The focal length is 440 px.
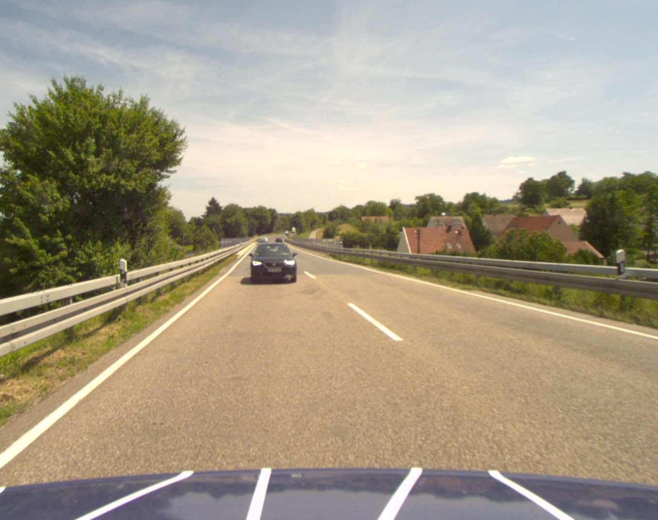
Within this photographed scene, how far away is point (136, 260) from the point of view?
69.7 feet

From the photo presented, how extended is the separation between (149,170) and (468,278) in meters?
13.5

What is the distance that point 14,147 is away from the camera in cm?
1954

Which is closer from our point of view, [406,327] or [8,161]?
[406,327]

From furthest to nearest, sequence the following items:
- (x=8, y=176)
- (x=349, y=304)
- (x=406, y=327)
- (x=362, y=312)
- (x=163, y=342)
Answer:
(x=8, y=176) → (x=349, y=304) → (x=362, y=312) → (x=406, y=327) → (x=163, y=342)

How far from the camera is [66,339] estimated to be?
20.7 ft

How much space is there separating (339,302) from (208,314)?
348 cm

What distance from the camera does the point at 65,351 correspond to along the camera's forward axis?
6.24 meters

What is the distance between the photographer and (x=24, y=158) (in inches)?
677

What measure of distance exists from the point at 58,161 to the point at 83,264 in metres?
4.41

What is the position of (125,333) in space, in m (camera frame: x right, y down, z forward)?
(-3.79, 1.36, 7.81)

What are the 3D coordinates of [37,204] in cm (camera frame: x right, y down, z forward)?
(-1119, -211, 1551)

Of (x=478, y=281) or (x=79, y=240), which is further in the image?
(x=79, y=240)

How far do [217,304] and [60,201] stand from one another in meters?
12.1

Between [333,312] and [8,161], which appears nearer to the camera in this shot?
[333,312]

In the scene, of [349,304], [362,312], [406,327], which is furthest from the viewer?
[349,304]

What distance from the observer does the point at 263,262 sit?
53.1ft

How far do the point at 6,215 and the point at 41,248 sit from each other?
1.90 meters

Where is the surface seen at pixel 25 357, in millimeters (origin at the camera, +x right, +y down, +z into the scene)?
(-3477, 1119, 4657)

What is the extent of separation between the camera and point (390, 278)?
19.4 meters

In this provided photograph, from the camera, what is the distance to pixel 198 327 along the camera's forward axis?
859 cm

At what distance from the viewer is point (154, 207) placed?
23653 mm

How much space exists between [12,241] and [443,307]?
14.9 meters
